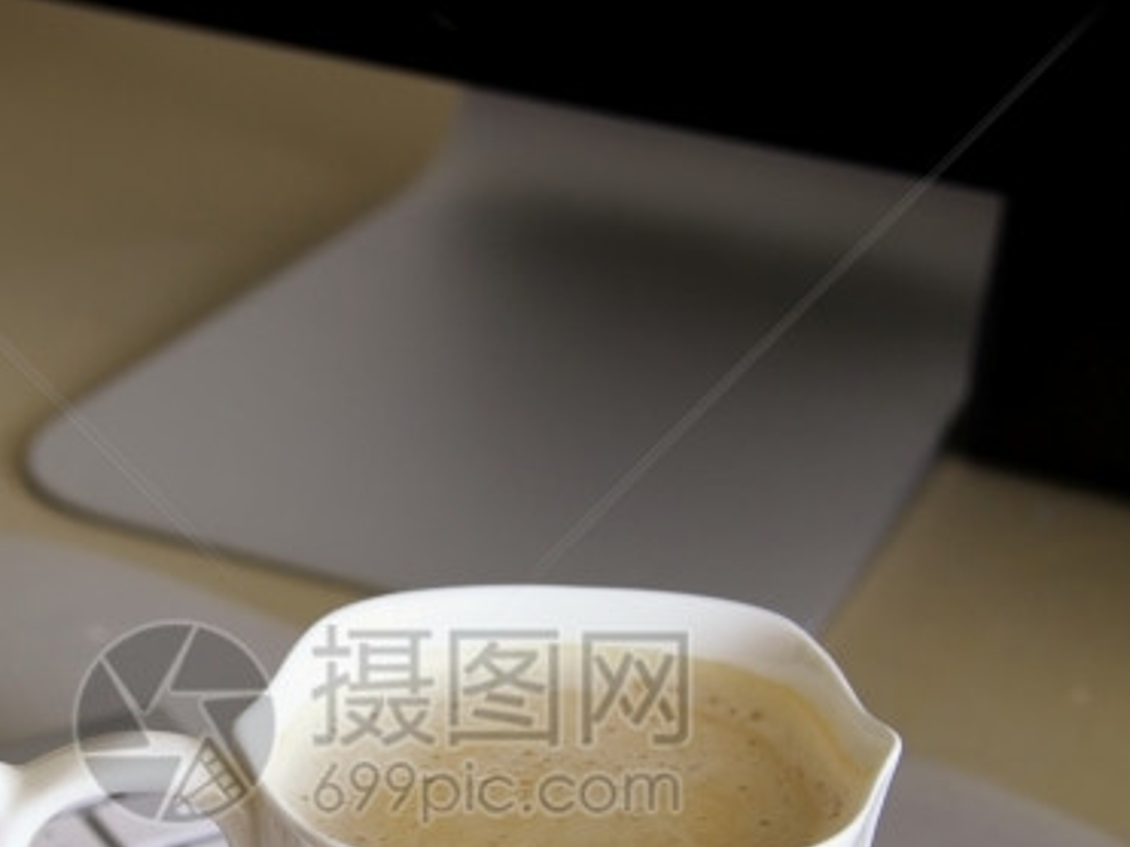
[request] Point x=677, y=303 is further than point x=628, y=714 by how much?
[reply] 0.316m
[request] Let me check the distance from point x=677, y=303 to the monitor stand at x=568, y=370.
[reply] 0.035m
[request] Distance of the monitor stand from the lens?
[reply] 0.976m
[request] point x=370, y=159 or point x=175, y=409 nearer to camera
[reply] Point x=175, y=409
[request] Quick check: how far is point x=370, y=159 from point x=175, y=409?
[reply] 0.178m
